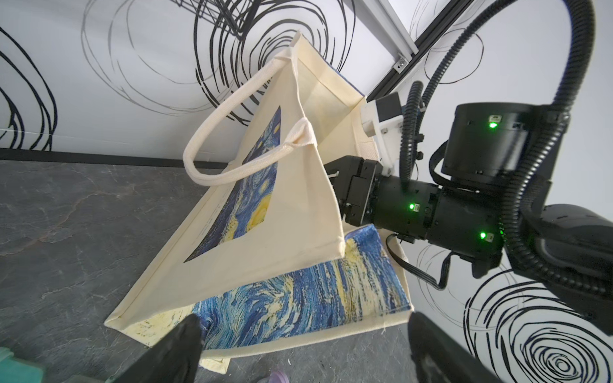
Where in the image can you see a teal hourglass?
[8,367]

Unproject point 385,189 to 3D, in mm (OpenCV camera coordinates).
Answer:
(82, -2, 232)

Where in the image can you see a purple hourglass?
(274,381)

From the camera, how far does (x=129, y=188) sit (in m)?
0.361

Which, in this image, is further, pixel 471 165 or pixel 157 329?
pixel 157 329

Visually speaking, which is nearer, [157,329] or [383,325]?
[383,325]

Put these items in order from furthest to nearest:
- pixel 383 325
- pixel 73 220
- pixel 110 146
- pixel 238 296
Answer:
pixel 110 146
pixel 73 220
pixel 238 296
pixel 383 325

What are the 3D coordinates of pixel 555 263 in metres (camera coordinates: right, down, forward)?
(0.168, 0.045, 0.152)

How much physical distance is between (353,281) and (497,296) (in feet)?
1.693

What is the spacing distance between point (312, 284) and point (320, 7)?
0.423 metres

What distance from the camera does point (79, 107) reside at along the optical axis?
0.325 metres

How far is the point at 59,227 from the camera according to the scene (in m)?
0.279

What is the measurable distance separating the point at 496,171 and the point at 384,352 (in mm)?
480

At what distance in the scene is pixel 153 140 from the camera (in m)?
0.420

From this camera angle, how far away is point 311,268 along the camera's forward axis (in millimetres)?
211

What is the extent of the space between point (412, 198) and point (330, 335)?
0.459 feet

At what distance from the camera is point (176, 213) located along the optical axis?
38.7 centimetres

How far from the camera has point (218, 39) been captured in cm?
35.1

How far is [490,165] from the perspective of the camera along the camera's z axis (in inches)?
6.85
